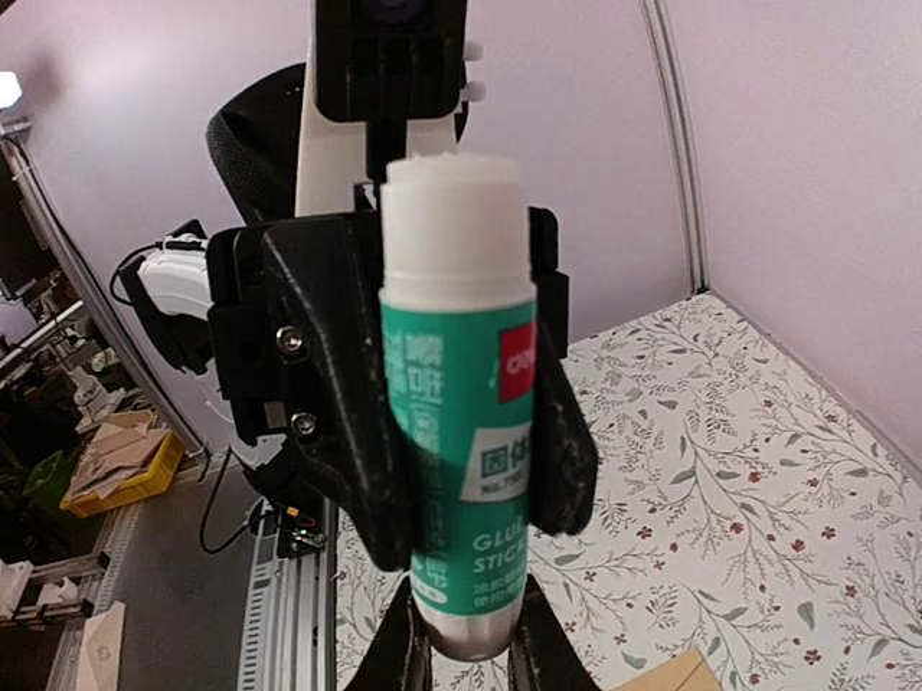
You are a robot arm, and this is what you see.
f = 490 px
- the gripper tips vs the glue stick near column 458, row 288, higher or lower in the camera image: lower
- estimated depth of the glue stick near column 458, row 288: 2.1 inches
